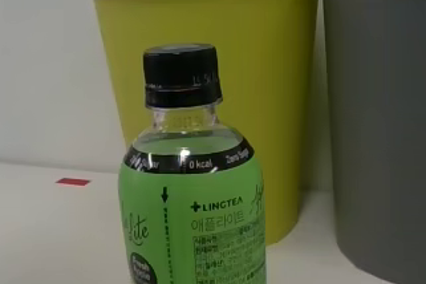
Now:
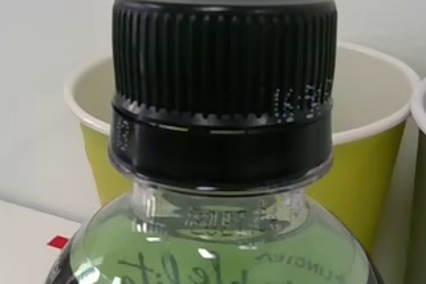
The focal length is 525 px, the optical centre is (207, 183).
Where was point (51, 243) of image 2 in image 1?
[59, 181]
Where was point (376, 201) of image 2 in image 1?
[301, 49]
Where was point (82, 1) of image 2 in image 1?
out of view
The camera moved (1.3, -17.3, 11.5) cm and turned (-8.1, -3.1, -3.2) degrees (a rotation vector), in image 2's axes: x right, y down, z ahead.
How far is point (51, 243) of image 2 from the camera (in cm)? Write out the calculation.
Match in image 1: (59, 181)
Lens distortion: small
With the camera's turn undone = (59, 181) rotated by (8.1, 3.1, 3.2) degrees = (90, 99)
Disparity in y = 99 - 243 = -144 px
Pixels from centre = 99 - 183 = -84 px
Depth = (focal length · move down - pixels from centre · move ahead) / disparity = (525 · (-17.3) - (-84) · 11.5) / (-144) = (-9082.5 - (-966)) / (-144) = -8116.5 / (-144) = 56.4 cm
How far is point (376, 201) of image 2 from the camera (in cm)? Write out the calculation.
Match in image 1: (301, 49)
Lens distortion: small
With the camera's turn undone = (301, 49) rotated by (8.1, 3.1, 3.2) degrees = (346, -29)
Disparity in y = -29 - 201 = -230 px
Pixels from centre = -29 - 183 = -212 px
Depth = (focal length · move down - pixels from centre · move ahead) / disparity = (525 · (-17.3) - (-212) · 11.5) / (-230) = (-9082.5 - (-2438)) / (-230) = -6644.5 / (-230) = 28.9 cm
